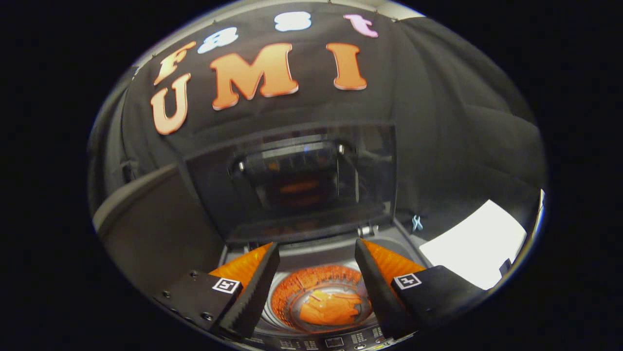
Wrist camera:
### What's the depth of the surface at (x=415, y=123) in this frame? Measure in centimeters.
70.5 cm.

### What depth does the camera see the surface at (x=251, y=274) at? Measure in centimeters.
8.2 cm.

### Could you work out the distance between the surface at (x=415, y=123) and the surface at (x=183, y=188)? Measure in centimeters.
103.0 cm.

